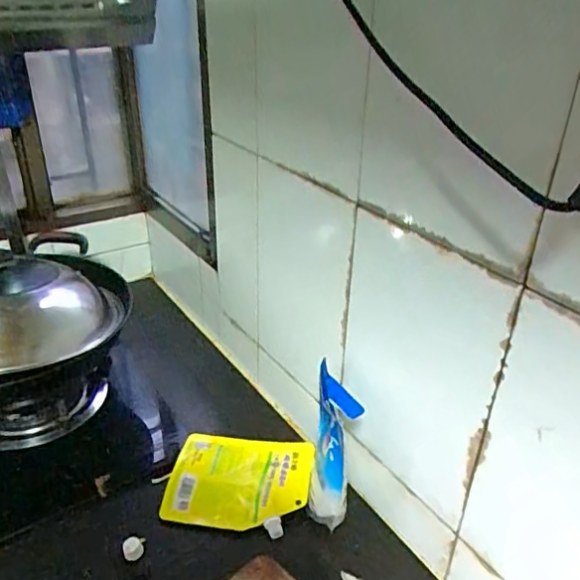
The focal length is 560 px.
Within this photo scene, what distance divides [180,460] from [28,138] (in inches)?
29.43

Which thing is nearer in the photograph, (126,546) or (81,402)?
(126,546)

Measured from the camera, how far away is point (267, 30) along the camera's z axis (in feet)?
2.240

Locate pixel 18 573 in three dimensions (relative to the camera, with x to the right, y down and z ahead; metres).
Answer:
(-0.307, 0.321, 0.628)

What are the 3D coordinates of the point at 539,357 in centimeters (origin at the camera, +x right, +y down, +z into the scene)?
(19.7, 5.3, 43.8)

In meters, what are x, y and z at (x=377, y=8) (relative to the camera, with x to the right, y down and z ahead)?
(0.073, -0.233, 0.459)

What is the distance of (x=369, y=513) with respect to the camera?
26.47 inches

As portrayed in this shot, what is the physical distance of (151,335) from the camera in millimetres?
944

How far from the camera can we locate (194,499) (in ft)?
2.278

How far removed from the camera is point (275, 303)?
112.4 cm

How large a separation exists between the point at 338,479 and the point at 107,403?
0.425m

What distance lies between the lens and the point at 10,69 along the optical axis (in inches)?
39.17

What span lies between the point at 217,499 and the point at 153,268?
658mm

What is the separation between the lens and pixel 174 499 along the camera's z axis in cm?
69.3

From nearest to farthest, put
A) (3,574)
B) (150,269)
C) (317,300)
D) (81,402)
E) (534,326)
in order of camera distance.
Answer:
(534,326) < (3,574) < (81,402) < (317,300) < (150,269)

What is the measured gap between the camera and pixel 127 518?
2.232ft

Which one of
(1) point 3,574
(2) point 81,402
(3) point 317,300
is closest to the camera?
(1) point 3,574

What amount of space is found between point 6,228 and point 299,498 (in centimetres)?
76.0

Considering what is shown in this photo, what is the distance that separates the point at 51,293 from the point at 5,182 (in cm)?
64.7

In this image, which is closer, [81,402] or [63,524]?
[63,524]

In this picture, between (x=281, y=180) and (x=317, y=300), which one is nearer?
(x=281, y=180)

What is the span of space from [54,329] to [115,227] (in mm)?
472

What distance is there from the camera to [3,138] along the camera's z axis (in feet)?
3.670
